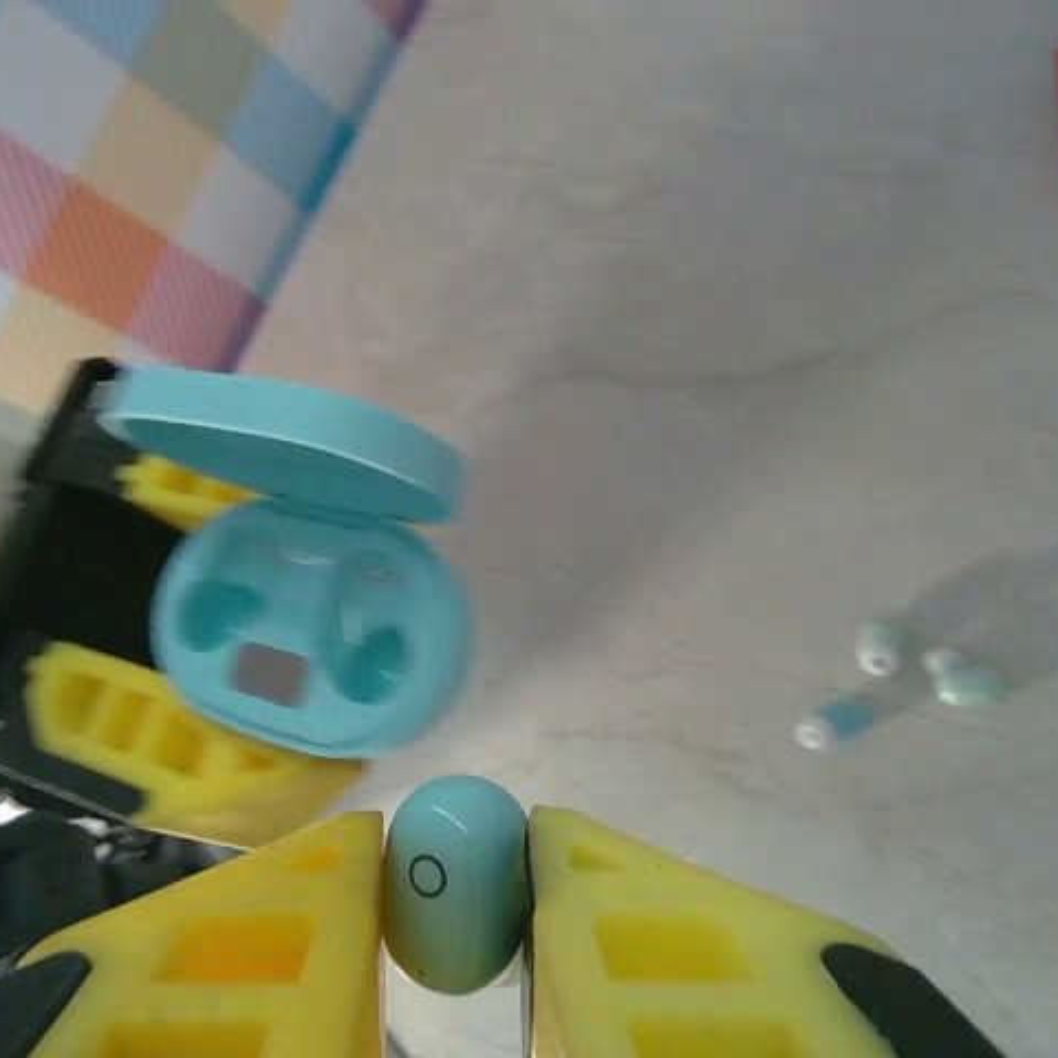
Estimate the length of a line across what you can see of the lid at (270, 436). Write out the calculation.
Physical size ≈ 5.4 cm
Endpoints: (107, 401), (464, 478)
Size in the image = √((464 − 107)² + (478 − 401)²) = 365 px
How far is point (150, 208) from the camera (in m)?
0.688
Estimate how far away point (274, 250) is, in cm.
76.9
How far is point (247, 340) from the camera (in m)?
0.783
